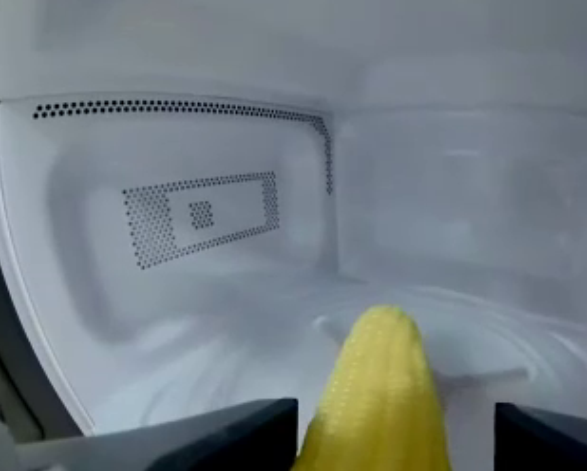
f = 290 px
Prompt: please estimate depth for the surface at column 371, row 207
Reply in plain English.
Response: The range from the camera to the surface at column 371, row 207 is 303 millimeters.

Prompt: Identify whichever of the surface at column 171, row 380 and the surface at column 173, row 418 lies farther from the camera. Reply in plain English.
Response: Of the surface at column 171, row 380 and the surface at column 173, row 418, the more remote from the camera is the surface at column 171, row 380.

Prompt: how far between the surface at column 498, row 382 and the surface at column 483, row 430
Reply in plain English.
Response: The Euclidean distance from the surface at column 498, row 382 to the surface at column 483, row 430 measures 40 millimeters.

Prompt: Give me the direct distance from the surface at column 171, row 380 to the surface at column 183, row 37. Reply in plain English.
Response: Measured in 3D, the distance from the surface at column 171, row 380 to the surface at column 183, row 37 is 209 millimeters.

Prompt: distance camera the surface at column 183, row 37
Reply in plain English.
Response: From the viewpoint of this photo, the surface at column 183, row 37 is 155 millimeters away.

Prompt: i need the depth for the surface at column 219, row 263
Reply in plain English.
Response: The depth at the surface at column 219, row 263 is 266 millimeters.

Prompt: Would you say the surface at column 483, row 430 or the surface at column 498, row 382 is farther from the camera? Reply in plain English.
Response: Between the surface at column 483, row 430 and the surface at column 498, row 382, the more distant from the lens is the surface at column 498, row 382.

